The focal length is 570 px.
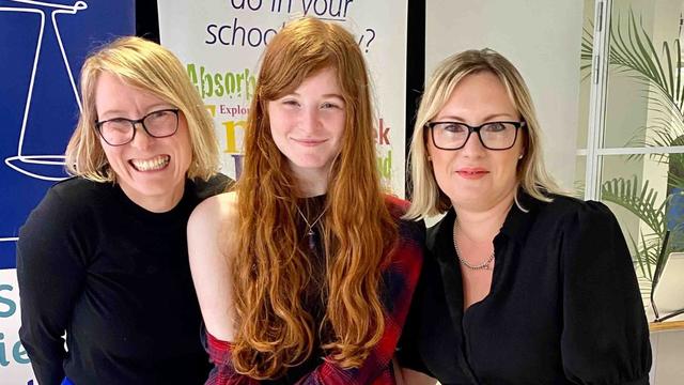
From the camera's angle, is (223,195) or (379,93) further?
(379,93)

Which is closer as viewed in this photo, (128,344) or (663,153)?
(128,344)

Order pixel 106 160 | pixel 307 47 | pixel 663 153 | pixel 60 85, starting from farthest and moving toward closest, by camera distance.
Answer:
pixel 663 153
pixel 60 85
pixel 106 160
pixel 307 47

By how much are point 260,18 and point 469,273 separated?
58.7 inches

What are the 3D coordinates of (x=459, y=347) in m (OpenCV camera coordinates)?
(0.27, 0.36, 1.32)

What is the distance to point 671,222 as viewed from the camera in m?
3.11

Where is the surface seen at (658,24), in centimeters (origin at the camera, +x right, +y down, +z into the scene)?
(167, -89, 303)

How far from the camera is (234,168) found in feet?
7.86

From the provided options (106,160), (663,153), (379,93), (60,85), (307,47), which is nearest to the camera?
(307,47)

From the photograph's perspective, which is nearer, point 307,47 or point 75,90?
point 307,47

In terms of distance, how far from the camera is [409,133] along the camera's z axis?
9.07 ft

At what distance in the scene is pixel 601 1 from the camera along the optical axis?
2939 millimetres

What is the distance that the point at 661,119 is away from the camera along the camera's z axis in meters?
3.06

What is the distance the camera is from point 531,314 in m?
1.24

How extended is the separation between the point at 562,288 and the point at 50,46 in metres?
1.85

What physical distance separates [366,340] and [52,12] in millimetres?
1620

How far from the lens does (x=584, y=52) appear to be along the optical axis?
3.01 metres

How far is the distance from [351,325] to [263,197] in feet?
1.15

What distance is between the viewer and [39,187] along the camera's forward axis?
209 cm

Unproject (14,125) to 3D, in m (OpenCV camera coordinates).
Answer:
(-1.15, -0.23, 2.02)

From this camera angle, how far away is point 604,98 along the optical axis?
3000 mm

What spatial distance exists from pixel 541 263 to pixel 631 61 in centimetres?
223

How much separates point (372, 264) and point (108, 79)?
74 centimetres
